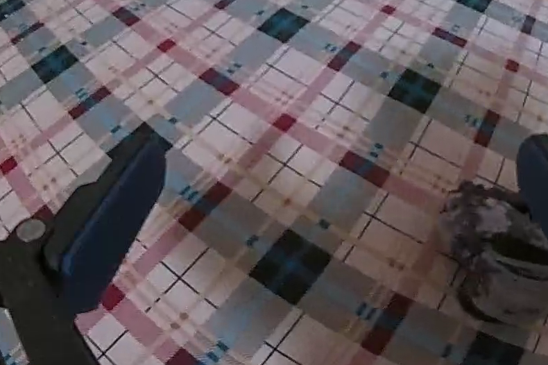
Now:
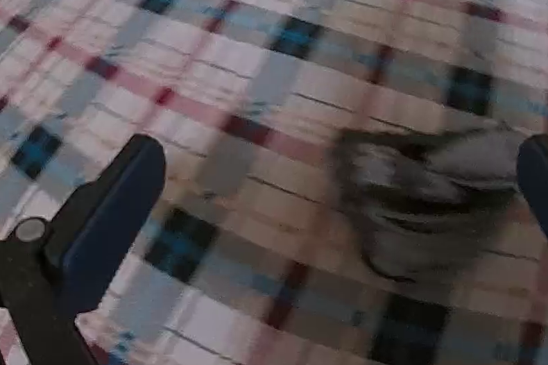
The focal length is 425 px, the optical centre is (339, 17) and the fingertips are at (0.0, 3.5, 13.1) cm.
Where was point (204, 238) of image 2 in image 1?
[317, 263]
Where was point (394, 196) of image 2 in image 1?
[511, 244]
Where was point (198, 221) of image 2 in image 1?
[311, 246]
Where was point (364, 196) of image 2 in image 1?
[482, 243]
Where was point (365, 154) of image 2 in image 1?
[485, 205]
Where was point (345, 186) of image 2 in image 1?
[464, 232]
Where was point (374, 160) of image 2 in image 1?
[495, 211]
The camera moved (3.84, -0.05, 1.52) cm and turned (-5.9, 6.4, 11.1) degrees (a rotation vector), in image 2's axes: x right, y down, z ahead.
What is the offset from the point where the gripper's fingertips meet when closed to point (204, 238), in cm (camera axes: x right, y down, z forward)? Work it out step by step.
Match in image 1: (317, 263)
Lens distortion: too large to triangulate
Depth: about 12.8 cm
Right of the camera: about -4.7 cm
Down from the camera: about 7.6 cm
Offset = (right, down, depth) - fingertips = (-4.7, 7.6, 12.8) - (0.0, 3.5, 13.1) = (-4.7, 4.1, -0.3) cm
Would the fingertips close on that exact spot? no
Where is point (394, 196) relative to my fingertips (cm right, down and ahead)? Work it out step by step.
Match in image 1: (511, 244)
Lens distortion: too large to triangulate
Depth: about 11.2 cm
Right of the camera: about 1.5 cm
Down from the camera: about 5.0 cm
Offset = (right, down, depth) - fingertips = (1.5, 5.0, 11.2) - (0.0, 3.5, 13.1) = (1.5, 1.5, -1.9) cm
Would the fingertips close on that exact spot? yes
